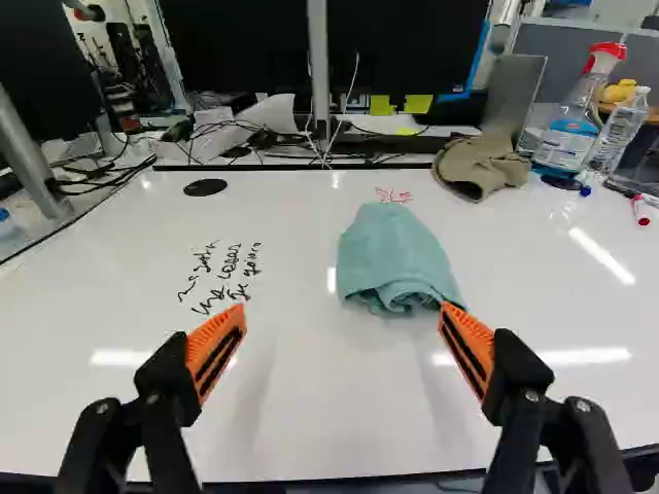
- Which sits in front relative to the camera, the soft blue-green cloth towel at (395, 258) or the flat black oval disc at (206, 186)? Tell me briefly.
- Should be the soft blue-green cloth towel.
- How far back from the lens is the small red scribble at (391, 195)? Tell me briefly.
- Roughly 0.524 m from the viewpoint.
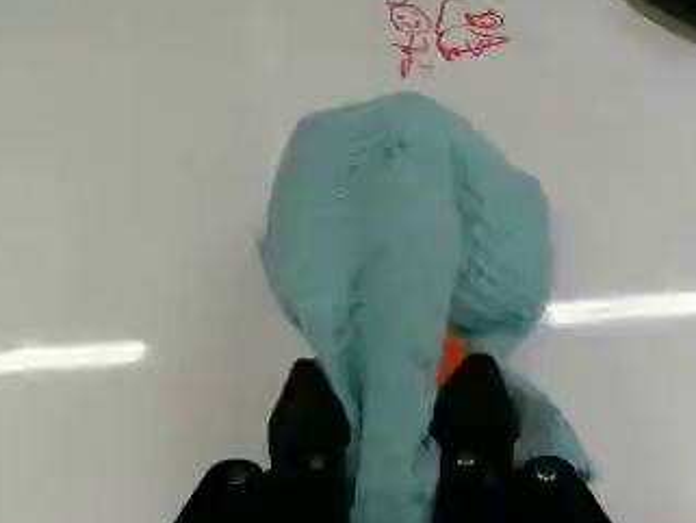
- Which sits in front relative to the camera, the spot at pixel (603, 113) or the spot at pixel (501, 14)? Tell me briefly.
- Should be the spot at pixel (603, 113).
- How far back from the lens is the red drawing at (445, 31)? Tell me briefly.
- Roughly 0.325 m from the viewpoint.
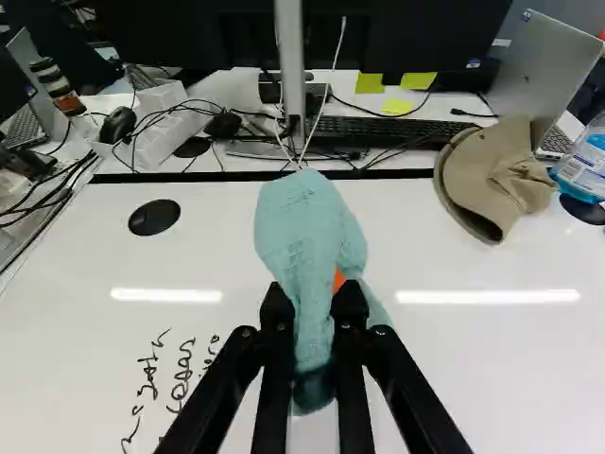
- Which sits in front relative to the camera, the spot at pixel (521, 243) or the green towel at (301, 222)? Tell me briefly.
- Should be the green towel at (301, 222).
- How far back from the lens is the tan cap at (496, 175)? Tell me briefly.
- Roughly 0.430 m from the viewpoint.
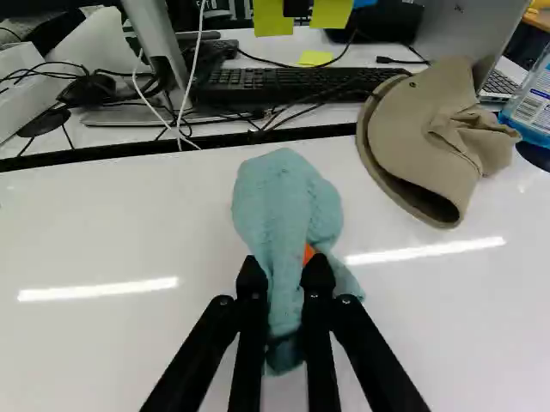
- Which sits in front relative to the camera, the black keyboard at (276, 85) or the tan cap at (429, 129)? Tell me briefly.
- Should be the tan cap.
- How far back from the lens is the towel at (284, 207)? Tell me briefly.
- Roughly 0.129 m from the viewpoint.
